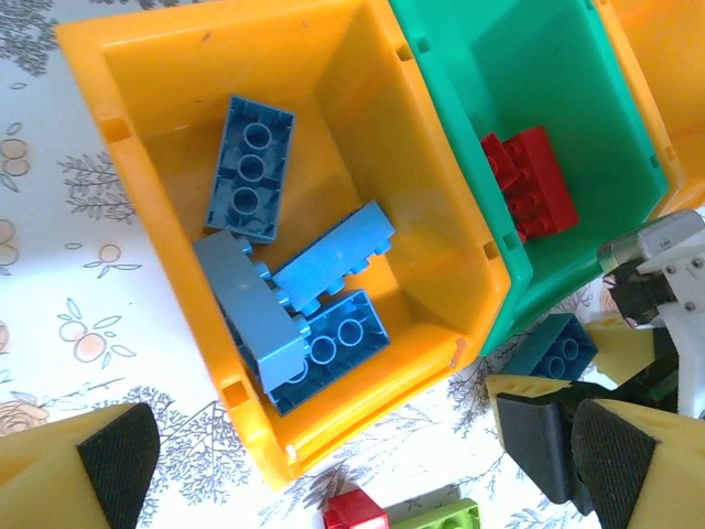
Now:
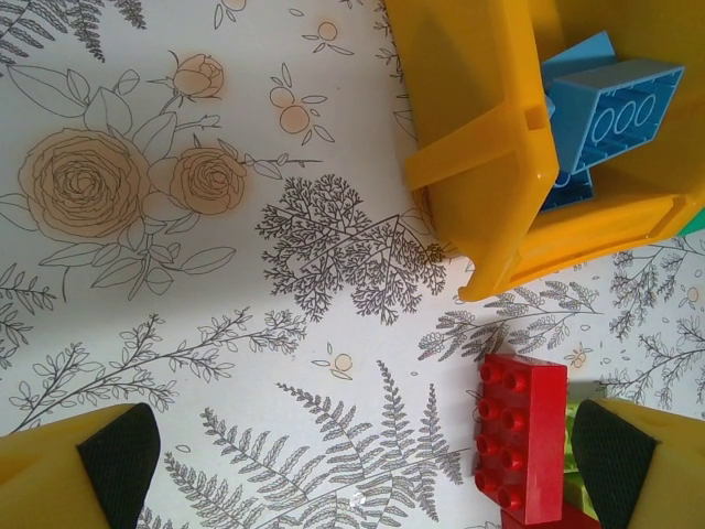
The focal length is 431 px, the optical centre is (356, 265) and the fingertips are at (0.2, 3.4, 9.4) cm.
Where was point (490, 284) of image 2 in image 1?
[285, 477]
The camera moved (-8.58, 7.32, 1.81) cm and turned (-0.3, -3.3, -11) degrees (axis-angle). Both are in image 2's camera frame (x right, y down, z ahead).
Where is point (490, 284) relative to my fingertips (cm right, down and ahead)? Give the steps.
In image 1: (285, 477)
Lens distortion: small
Corrected for the turn = (285, 477) rotated by (0.3, 3.3, 11) degrees = (272, 457)
Disparity in x = 272 - 490 = -218 px
Pixels from centre = 272 - 356 = -84 px
Depth = (focal length * move right - pixels from centre * move ahead) / disparity = (431 * (-8.58) - (-84) * 1.81) / (-218) = (-3697.98 - (-152.04)) / (-218) = -3545.94 / (-218) = 16.3 cm
Right of the camera = (x - centre x) * depth / focal length = (490 - 356) * 16.3 / 431 = 5.1 cm
Down from the camera = (y - centre y) * depth / focal length = (284 - 265) * 16.3 / 431 = 0.7 cm
From the fingertips = (right, down, depth) - fingertips = (5.1, 0.7, 16.3) - (0.2, 3.4, 9.4) = (4.9, -2.7, 6.9) cm
Between the fingers? no
